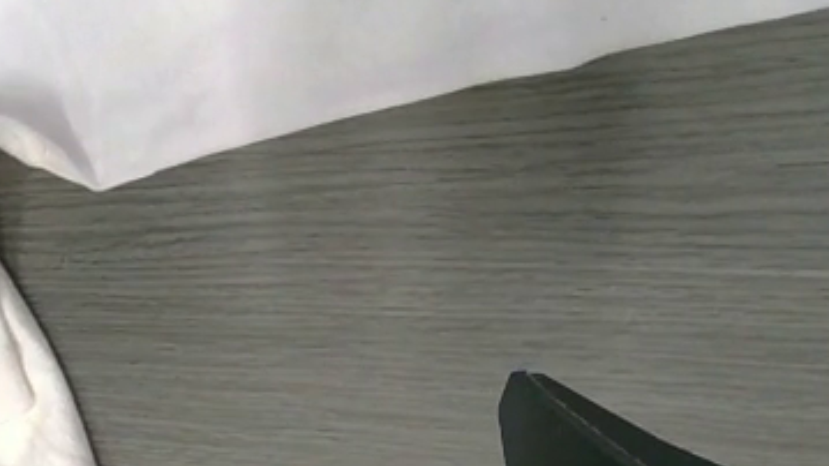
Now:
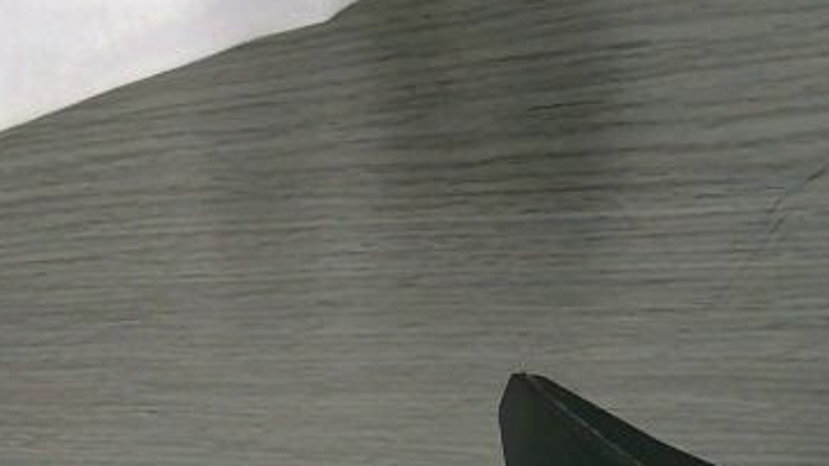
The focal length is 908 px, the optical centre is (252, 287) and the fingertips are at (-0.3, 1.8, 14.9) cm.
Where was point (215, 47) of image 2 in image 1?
[447, 87]
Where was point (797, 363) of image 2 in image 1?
out of view
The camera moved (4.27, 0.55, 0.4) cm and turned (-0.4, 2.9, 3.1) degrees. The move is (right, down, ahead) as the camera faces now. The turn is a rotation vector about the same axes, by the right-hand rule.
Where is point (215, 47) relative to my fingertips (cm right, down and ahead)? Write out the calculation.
Same point in image 1: (447, 87)
Lens distortion: small
Corrected for the turn = (447, 87) rotated by (0.4, -2.9, -3.1) degrees = (389, 73)
Disparity in x = 389 − 215 = 174 px
Pixels from centre = 389 − 252 = 137 px
Depth = (focal length × move right − pixels from centre × move ahead) ÷ disparity = (908 × 4.27 − 137 × 0.4) ÷ 174 = (3877.16 − 54.8) ÷ 174 = 3822.36 ÷ 174 = 22.0 cm
Right of the camera = (x − centre x) × depth ÷ focal length = (215 − 252) × 22.0 ÷ 908 = -0.9 cm
Down from the camera = (y − centre y) × depth ÷ focal length = (47 − 287) × 22.0 ÷ 908 = -5.8 cm
From the fingertips = (right, down, depth) − fingertips = (-0.9, -5.8, 22.0) − (-0.3, 1.8, 14.9) = (-0.6, -7.6, 7.1) cm
Is that point where the fingertips would close? no
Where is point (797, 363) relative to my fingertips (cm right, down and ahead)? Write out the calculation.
Same point in image 1: out of view, so can't triangulate
Estimated depth ≈ 19.7 cm
Right of the camera ≈ 12.0 cm
Down from the camera ≈ 1.7 cm
From the fingertips = (right, down, depth) − fingertips = (12.0, 1.7, 19.7) − (-0.3, 1.8, 14.9) = (12.3, -0.1, 4.8) cm
Is that point where the fingertips would close? no
